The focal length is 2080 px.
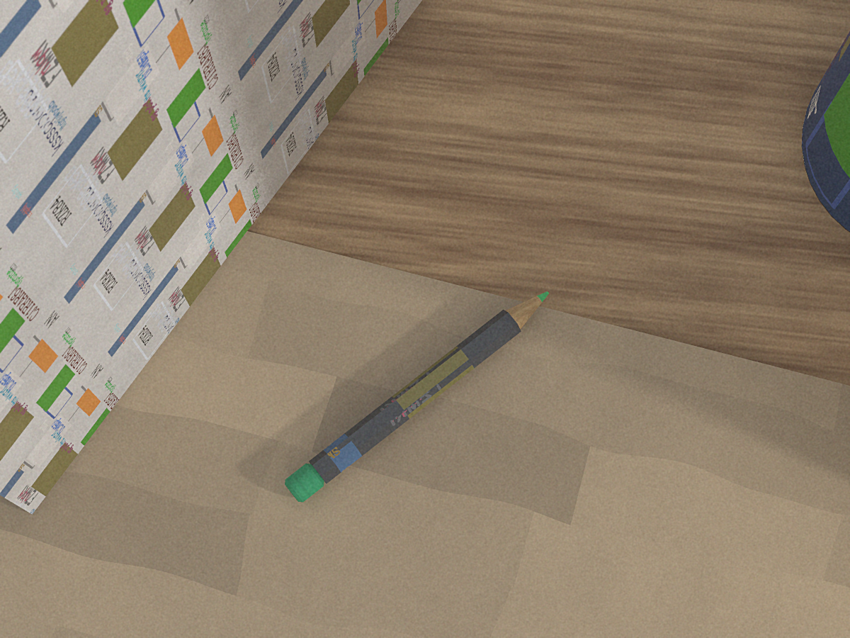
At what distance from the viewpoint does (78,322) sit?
51.3 centimetres

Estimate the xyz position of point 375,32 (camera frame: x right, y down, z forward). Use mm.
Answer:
(-14, -82, 598)

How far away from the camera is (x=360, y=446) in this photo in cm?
59.0

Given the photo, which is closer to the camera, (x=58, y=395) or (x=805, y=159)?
(x=58, y=395)

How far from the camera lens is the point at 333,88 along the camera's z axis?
1.952 ft

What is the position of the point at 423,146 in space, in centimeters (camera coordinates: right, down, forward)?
(-0.1, -5.1, 61.9)

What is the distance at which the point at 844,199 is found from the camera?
0.591 meters

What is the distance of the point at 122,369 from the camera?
22.87 inches

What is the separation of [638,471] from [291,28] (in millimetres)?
169

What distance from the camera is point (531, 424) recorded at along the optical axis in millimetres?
599

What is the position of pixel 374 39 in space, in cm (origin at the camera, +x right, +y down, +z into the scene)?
(-1.5, -8.1, 60.1)

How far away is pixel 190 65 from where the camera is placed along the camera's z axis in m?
0.464

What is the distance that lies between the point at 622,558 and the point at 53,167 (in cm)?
23.4

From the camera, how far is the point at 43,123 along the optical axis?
1.326 feet

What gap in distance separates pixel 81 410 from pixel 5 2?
23.2cm

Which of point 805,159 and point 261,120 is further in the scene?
point 805,159

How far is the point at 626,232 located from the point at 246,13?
175 mm

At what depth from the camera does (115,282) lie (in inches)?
20.46

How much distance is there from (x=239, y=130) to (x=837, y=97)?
0.161m

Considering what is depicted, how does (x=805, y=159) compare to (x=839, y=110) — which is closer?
(x=839, y=110)

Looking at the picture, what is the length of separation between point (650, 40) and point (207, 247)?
150 millimetres
